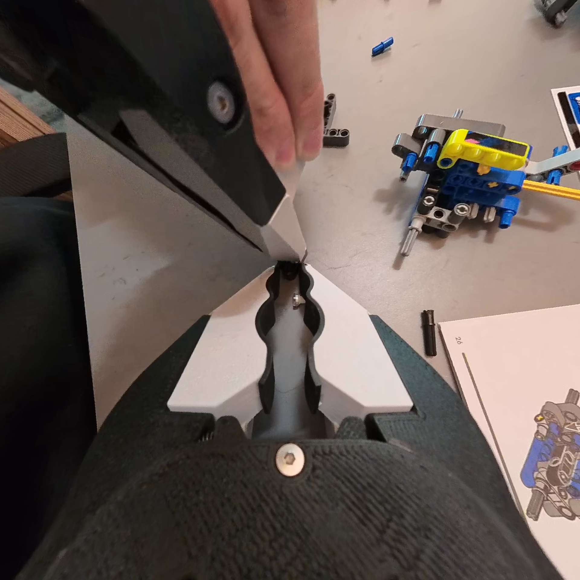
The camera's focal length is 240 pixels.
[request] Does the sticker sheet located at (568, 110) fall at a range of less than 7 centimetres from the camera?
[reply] no
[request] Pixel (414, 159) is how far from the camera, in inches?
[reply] 5.1 inches
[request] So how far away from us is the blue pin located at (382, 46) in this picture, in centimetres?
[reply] 18.7 centimetres
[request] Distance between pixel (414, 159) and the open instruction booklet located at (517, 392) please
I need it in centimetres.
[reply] 12.5 centimetres
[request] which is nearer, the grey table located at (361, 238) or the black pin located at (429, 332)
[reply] the black pin
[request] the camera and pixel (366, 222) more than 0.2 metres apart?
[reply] no
